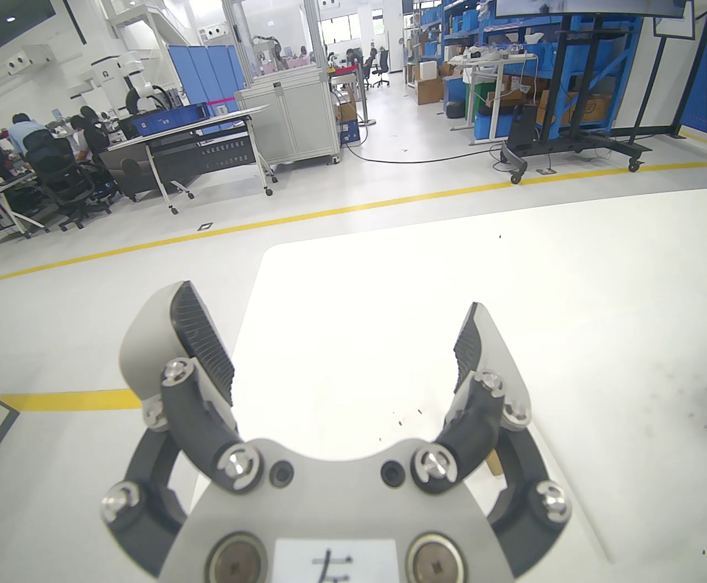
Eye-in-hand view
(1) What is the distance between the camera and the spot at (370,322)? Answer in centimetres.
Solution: 35.1 centimetres
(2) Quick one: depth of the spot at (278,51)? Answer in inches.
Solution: 93.5 inches
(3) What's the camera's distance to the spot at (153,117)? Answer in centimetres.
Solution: 215.3 centimetres
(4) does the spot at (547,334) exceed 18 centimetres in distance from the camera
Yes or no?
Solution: yes
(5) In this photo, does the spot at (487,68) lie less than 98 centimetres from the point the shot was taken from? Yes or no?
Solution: no
